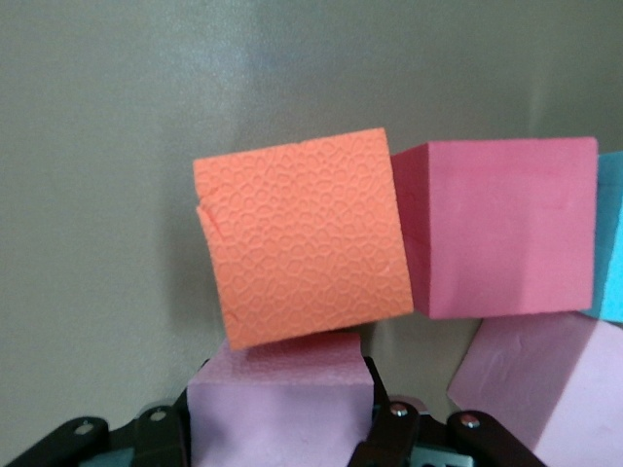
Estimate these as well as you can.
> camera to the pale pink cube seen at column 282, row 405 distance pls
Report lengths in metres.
It's about 0.113 metres away.
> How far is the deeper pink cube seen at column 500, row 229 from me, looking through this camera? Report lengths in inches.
The deeper pink cube seen at column 500, row 229 sits about 4.8 inches away.
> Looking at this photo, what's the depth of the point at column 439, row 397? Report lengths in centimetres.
Looks like 19.1 centimetres.
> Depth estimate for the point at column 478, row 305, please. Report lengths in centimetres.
About 12.5 centimetres.
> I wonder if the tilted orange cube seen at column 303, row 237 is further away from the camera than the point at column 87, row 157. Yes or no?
No.
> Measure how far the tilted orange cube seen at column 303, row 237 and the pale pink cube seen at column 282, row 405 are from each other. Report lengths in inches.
Looks like 2.0 inches.
